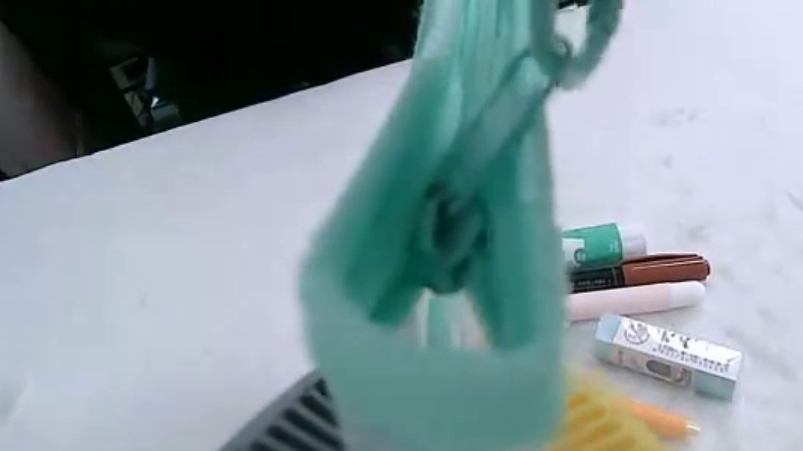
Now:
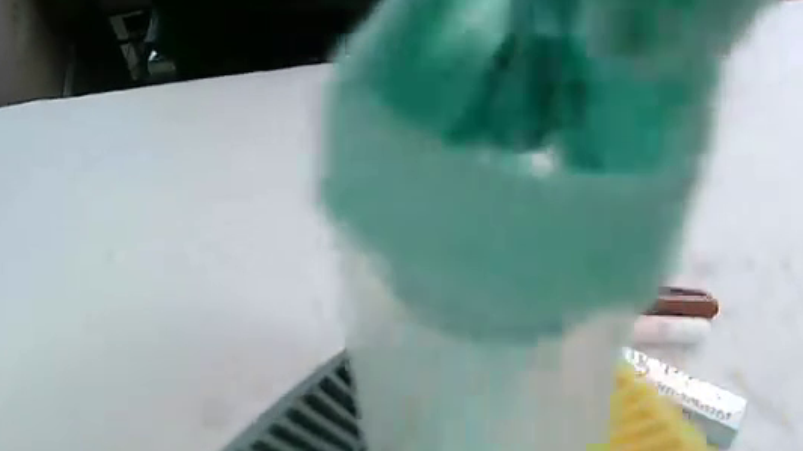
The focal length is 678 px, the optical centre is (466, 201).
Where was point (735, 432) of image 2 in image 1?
[735, 382]
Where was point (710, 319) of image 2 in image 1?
[703, 280]
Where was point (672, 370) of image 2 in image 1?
[670, 334]
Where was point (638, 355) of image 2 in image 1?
[636, 324]
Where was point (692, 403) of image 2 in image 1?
[690, 361]
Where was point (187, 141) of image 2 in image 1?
[190, 179]
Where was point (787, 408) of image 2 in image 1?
[785, 355]
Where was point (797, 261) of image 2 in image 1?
[785, 212]
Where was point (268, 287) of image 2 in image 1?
[282, 307]
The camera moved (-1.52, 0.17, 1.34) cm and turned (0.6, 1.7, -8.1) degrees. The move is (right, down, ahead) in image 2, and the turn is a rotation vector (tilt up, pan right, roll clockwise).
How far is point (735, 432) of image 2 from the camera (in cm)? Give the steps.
In image 1: (735, 382)
Lens distortion: small
Without the rotation = (735, 382) rotated by (-0.6, -1.7, 8.1) degrees = (685, 422)
Parallax in x = 685 - 735 = -50 px
Pixels from centre = 685 - 466 = 219 px
Depth = (focal length * move right - pixels from centre * move ahead) / parallax = (678 * (-1.52) - 219 * 1.34) / (-50) = (-1030.56 - 293.46) / (-50) = -1324.02 / (-50) = 26.5 cm
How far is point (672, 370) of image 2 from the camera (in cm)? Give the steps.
In image 1: (670, 334)
Lens distortion: small
Without the rotation = (670, 334) rotated by (-0.6, -1.7, 8.1) degrees = (628, 366)
Parallax in x = 628 - 672 = -44 px
Pixels from centre = 628 - 466 = 162 px
Depth = (focal length * move right - pixels from centre * move ahead) / parallax = (678 * (-1.52) - 162 * 1.34) / (-44) = (-1030.56 - 217.08) / (-44) = -1247.64 / (-44) = 28.4 cm
